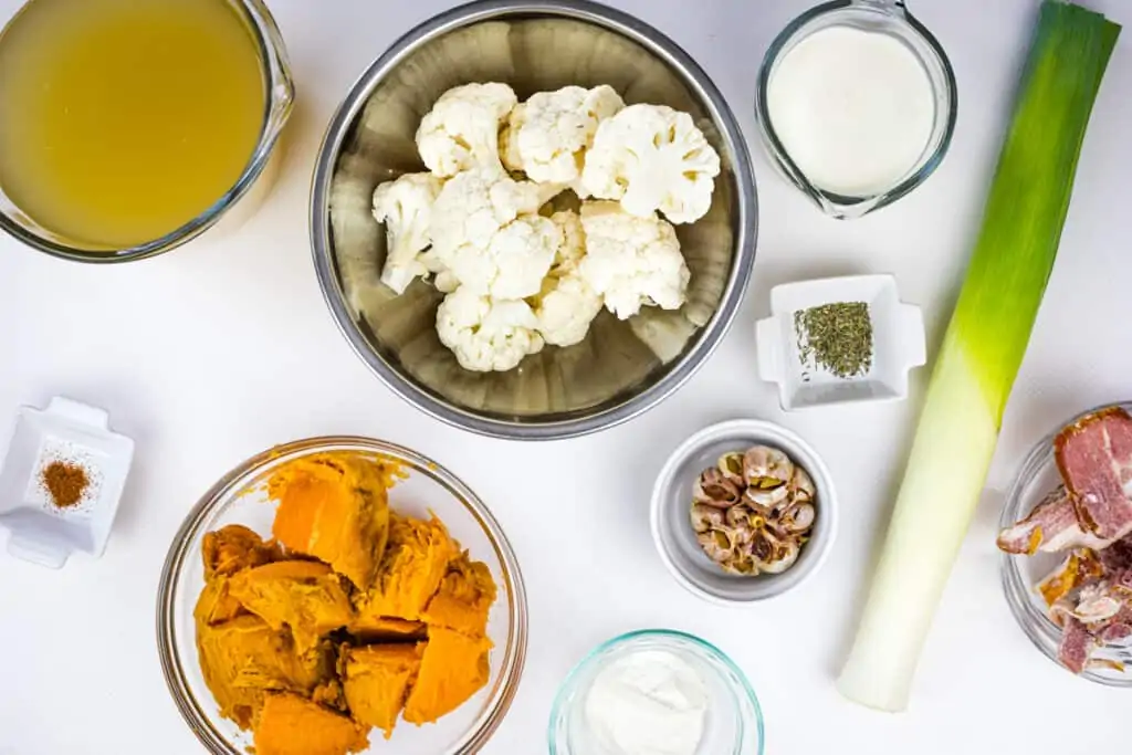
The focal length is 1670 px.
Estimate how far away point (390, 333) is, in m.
0.738
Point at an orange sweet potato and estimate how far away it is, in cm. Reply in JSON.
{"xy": [334, 512], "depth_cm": 73.9}
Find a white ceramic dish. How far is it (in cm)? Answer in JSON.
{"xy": [680, 504], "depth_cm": 80.9}
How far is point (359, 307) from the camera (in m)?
0.729
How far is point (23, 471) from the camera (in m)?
0.791
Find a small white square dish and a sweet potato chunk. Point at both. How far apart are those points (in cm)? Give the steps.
Small white square dish: at (819, 379), depth: about 78.7 cm
Sweet potato chunk: at (255, 666), depth: about 74.8 cm
Offset across the image: about 28.8 cm
Depth offset = 78.7 - 74.8 = 3.9 cm
Total distance = sqrt(offset across the image^2 + depth offset^2) = sqrt(28.8^2 + 3.9^2) = 29.1 cm
